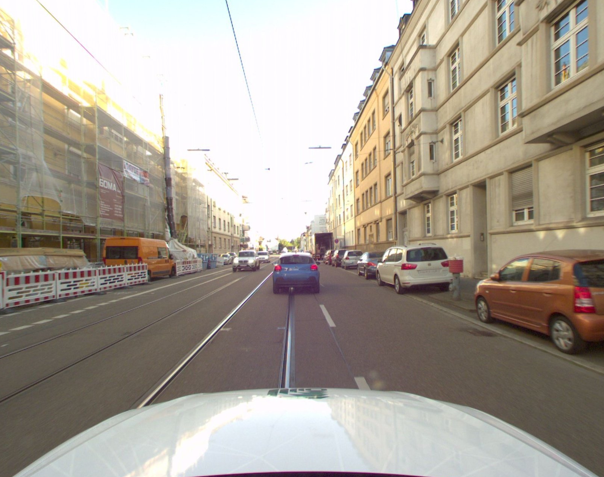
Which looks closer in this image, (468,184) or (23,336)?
(23,336)

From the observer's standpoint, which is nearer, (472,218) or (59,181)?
(472,218)

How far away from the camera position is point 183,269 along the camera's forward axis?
27297 millimetres

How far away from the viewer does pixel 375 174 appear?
1325 inches

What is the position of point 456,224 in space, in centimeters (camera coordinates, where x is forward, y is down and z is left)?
(1764, -65, -734)

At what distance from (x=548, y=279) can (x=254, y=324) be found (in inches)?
211

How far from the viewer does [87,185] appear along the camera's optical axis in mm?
18660

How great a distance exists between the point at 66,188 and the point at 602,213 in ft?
75.3

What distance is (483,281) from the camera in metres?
7.88

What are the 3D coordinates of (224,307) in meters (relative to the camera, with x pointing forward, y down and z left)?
(9.95, 1.90, 2.16)

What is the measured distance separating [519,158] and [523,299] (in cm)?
800

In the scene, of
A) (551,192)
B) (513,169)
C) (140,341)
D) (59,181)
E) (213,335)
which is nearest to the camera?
(140,341)

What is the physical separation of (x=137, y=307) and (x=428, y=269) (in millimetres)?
9302

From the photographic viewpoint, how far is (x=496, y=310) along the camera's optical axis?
7274 mm

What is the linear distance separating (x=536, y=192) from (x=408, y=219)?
12721mm

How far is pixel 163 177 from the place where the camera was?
35.5 m

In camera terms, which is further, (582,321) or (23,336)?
(23,336)

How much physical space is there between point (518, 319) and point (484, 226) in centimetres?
994

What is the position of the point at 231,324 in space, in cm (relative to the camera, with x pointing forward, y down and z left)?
(783, 184, 154)

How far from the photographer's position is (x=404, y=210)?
24999 millimetres

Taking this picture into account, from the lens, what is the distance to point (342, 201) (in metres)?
57.2

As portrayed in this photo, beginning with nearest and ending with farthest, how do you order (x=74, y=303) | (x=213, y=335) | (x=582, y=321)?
(x=582, y=321) → (x=213, y=335) → (x=74, y=303)

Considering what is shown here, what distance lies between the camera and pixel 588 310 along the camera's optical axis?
5.05m
